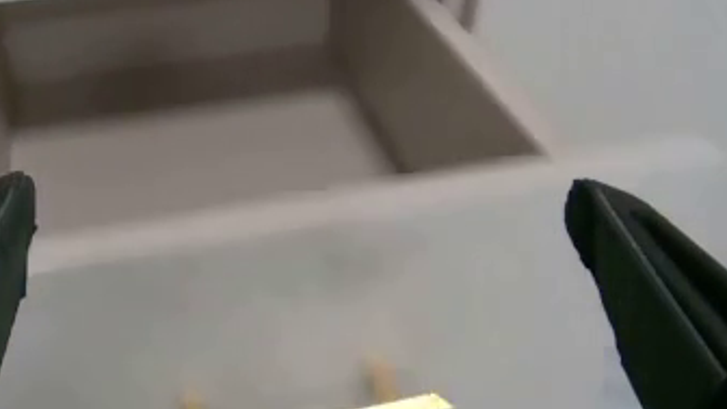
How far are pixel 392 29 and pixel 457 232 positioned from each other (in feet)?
0.767

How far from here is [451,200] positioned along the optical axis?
256mm

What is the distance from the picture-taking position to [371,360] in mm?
300

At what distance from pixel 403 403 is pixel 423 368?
0.018m

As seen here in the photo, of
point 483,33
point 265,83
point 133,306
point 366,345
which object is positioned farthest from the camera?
point 265,83

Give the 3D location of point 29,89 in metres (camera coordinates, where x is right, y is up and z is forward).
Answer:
(-0.257, 0.088, 0.514)

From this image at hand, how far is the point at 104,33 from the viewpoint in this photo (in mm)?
519

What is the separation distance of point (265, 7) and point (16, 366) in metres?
0.383

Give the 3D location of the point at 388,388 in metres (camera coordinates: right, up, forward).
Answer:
(0.009, -0.080, 0.315)

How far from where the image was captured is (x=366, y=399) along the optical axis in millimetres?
320

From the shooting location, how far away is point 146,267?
8.93 inches

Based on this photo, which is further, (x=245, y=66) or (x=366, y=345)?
(x=245, y=66)

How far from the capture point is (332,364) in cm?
29.4

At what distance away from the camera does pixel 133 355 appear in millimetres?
252

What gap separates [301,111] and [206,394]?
0.276m

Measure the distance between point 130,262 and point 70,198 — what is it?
251 millimetres

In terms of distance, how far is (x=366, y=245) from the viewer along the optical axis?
0.831 ft

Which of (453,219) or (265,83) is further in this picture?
(265,83)

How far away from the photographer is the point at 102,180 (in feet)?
1.493

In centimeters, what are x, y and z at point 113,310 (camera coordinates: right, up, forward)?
(-8.6, -3.6, 23.4)

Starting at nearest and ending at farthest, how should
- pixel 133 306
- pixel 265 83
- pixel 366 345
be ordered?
pixel 133 306
pixel 366 345
pixel 265 83

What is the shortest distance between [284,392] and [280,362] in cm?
2.2

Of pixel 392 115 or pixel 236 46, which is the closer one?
pixel 392 115
